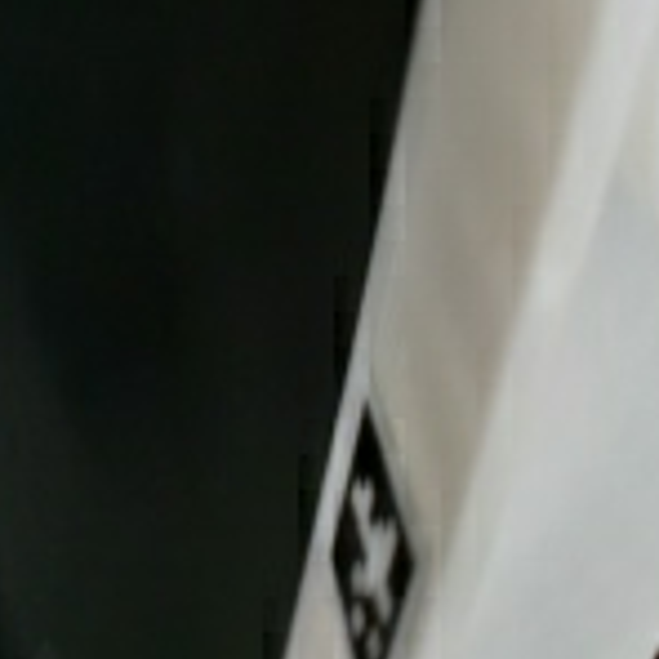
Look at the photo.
Looking at the point at (251,527) and the point at (625,425), the camera sits closer to the point at (251,527).
Given the point at (465,367) and the point at (607,86), the farther one from the lens is the point at (607,86).
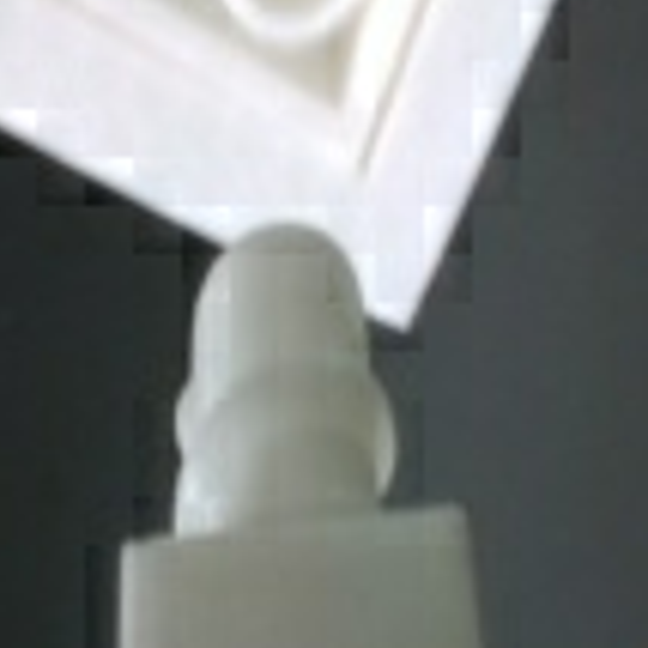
Looking at the point at (27,9) and the point at (620,354), the camera sits closer to the point at (27,9).
